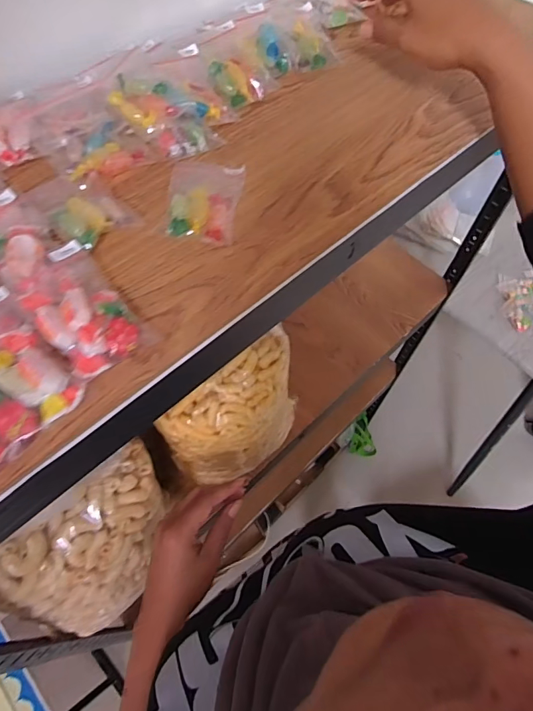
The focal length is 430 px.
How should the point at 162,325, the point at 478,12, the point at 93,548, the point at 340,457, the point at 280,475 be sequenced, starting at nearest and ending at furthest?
the point at 162,325 → the point at 478,12 → the point at 93,548 → the point at 280,475 → the point at 340,457

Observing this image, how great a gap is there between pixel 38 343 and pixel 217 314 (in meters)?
0.11

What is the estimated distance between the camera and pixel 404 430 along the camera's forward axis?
1397 mm

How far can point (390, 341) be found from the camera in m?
0.81

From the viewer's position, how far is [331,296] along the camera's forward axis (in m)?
0.84

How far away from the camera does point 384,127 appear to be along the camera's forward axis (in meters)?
0.39

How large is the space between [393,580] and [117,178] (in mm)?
346

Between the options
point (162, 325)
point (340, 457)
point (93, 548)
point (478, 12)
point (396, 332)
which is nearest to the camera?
point (162, 325)

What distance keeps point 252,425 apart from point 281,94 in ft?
1.10

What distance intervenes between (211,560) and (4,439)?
0.25 m

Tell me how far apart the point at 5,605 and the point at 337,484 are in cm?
130.5

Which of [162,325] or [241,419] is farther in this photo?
[241,419]

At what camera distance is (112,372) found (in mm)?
257

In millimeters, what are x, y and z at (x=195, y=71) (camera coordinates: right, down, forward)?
(-67, -269, 410)

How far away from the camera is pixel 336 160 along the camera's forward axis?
368 mm

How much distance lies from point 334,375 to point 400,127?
0.45 meters

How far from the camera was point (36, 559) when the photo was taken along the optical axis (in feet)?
1.27

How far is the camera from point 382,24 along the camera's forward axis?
38.3 centimetres

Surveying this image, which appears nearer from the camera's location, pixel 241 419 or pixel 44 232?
pixel 44 232

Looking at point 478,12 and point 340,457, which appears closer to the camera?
point 478,12

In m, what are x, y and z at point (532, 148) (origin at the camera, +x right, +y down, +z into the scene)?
(0.212, -0.165, 0.344)

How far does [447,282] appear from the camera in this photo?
2.866 feet

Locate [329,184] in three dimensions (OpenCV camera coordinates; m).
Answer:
(0.052, -0.140, 0.353)
